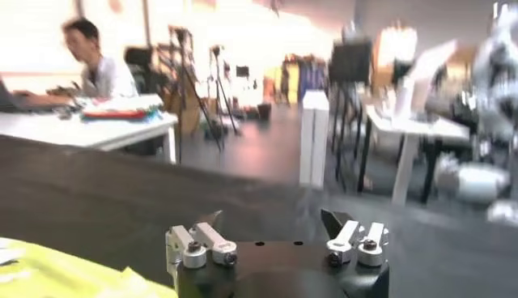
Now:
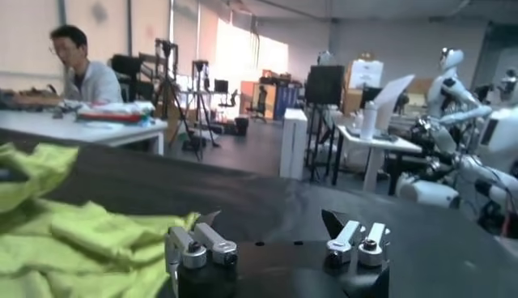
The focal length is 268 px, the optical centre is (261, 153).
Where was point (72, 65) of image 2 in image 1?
[84, 60]
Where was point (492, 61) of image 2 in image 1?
out of view
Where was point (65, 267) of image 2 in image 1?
out of view
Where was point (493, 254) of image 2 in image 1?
out of view
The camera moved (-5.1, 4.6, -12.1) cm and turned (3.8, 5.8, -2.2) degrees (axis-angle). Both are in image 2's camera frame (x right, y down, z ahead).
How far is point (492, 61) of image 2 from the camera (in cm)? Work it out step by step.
Same point in image 1: out of view, so can't triangulate
Depth by eye ≈ 684.6 cm
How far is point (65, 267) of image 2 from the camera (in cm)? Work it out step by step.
Same point in image 1: out of view, so can't triangulate
Depth by eye ≈ 32.2 cm
